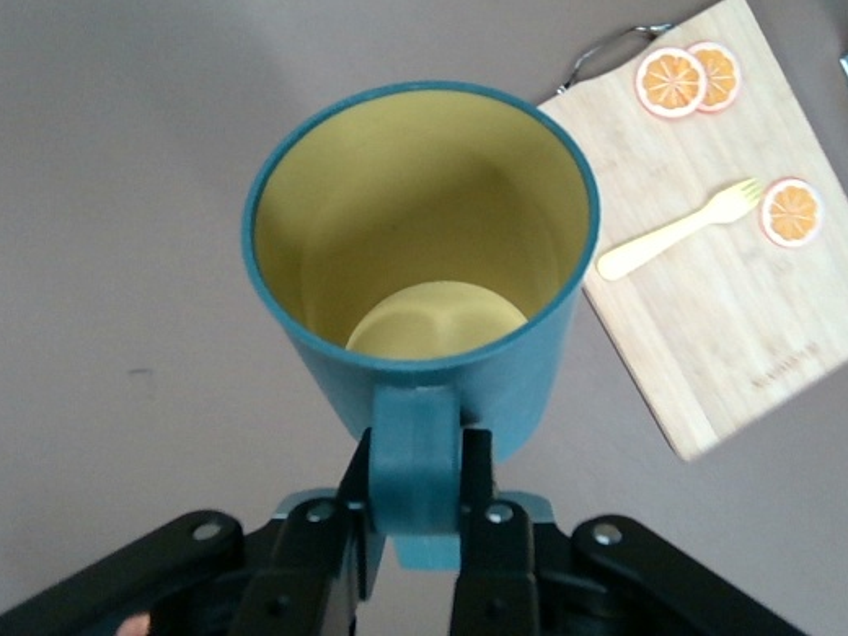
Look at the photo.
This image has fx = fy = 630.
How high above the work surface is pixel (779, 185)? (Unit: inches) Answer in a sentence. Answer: Pixel (779, 185) is 0.7 in above the work surface.
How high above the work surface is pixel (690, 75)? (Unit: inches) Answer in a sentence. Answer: Measured up from the work surface, pixel (690, 75) is at 0.9 in.
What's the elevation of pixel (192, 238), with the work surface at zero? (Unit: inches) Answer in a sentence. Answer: Pixel (192, 238) is 0.0 in above the work surface.
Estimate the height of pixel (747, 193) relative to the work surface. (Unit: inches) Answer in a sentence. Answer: Relative to the work surface, the height of pixel (747, 193) is 0.8 in.
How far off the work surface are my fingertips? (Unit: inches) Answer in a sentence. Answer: To bring its tips level with the work surface, the hand must descend 14.5 in.
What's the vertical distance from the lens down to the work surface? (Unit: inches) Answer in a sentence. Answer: The lens's height over the work surface is 20.8 in.
